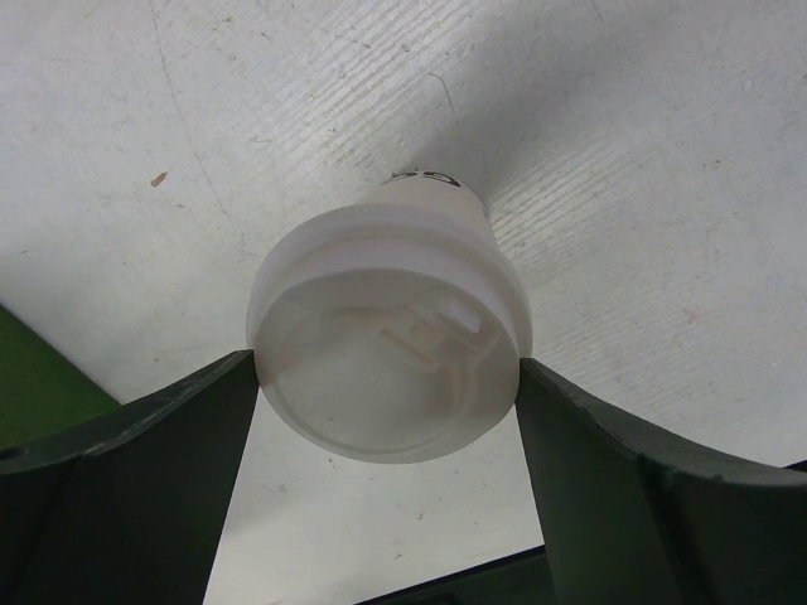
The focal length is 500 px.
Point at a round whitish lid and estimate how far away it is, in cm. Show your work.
Position in the image: (387, 322)
Edges: (249, 333), (530, 333)
Size in the image = 530 - 249 = 281 px
Physical size ≈ 8.3 cm
Depth = focal length × physical size / size in the image = 500 × 8.3 / 281 = 14.8 cm
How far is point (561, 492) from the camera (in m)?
0.104
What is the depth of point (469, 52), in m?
0.214
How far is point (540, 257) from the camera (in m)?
0.254
